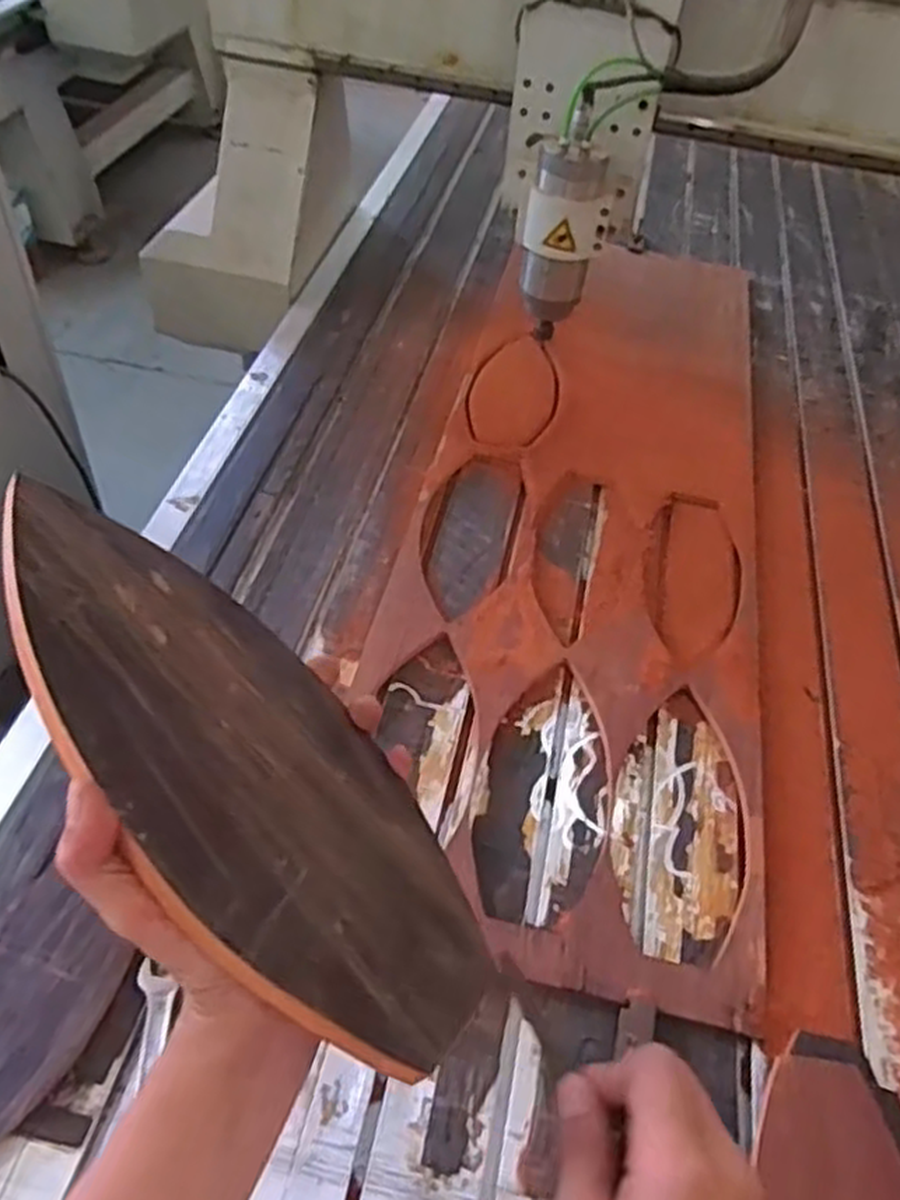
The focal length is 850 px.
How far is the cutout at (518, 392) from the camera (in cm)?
130.0
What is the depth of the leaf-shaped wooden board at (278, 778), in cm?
35.5
